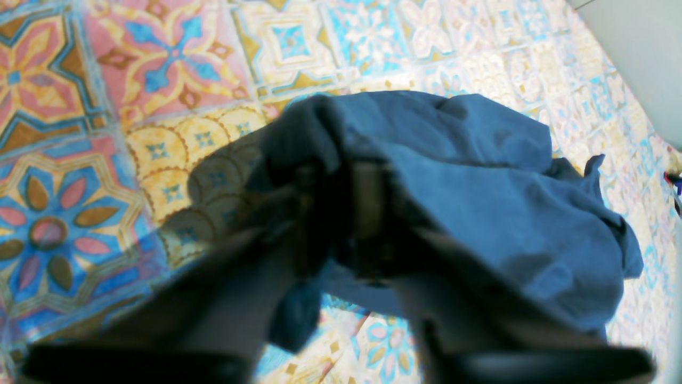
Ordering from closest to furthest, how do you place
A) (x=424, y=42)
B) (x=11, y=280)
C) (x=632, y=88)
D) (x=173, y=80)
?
(x=11, y=280) → (x=173, y=80) → (x=424, y=42) → (x=632, y=88)

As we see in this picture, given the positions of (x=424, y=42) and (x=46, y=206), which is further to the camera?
(x=424, y=42)

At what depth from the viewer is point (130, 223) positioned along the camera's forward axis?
0.546 feet

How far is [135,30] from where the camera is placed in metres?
0.182

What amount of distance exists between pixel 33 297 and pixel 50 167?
68 millimetres

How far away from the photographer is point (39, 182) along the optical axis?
0.492 ft

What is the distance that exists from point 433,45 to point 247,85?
219 mm

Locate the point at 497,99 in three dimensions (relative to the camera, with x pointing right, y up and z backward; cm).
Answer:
(19.3, 12.2, -36.8)

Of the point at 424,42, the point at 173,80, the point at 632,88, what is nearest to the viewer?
the point at 173,80

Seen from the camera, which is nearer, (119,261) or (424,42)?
(119,261)

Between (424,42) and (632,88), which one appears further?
(632,88)

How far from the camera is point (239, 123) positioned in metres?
0.205

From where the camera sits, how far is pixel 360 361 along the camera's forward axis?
0.233 metres

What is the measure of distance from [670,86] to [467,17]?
610 mm

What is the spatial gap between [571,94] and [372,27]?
413 mm

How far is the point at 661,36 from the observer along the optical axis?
52.6 cm

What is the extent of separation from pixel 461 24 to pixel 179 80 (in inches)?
12.80

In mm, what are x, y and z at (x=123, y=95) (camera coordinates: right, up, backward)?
(-135, 60, -173)

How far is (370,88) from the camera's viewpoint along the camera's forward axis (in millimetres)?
266

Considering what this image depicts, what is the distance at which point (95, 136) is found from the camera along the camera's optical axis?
6.45 inches

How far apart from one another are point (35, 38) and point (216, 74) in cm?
9.4

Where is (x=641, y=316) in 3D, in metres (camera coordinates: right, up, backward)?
(0.579, -0.238, -0.556)

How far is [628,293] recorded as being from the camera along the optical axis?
1.745 ft
